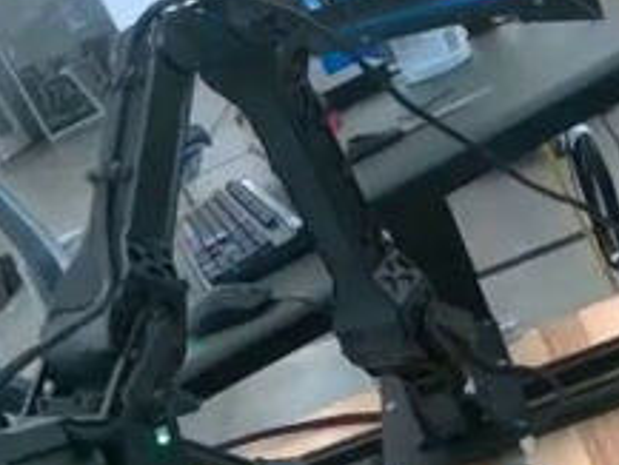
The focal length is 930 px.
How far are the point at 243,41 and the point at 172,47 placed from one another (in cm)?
5.8

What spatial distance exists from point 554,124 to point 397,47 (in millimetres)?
352

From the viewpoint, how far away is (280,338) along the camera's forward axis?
1.02 metres

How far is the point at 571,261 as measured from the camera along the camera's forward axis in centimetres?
287.8

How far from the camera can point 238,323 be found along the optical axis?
1.04m

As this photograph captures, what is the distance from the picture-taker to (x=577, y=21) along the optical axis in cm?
131.7

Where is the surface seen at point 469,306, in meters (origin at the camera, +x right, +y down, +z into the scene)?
(0.187, 0.089, 1.073)

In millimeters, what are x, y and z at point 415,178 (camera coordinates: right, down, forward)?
(117, -57, 1032)

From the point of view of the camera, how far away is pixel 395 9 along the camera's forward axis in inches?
43.35

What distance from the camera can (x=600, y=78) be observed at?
108.7 cm

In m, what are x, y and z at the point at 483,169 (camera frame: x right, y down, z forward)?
(0.199, -0.069, 1.065)

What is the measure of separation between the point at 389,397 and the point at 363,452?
6.2 cm

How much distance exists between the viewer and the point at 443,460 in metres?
0.72

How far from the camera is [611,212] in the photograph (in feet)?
4.97

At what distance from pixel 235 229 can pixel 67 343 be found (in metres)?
0.80

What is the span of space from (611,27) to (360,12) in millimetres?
330

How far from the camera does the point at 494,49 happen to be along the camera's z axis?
4.500ft

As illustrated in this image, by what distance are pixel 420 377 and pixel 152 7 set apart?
1.155 ft
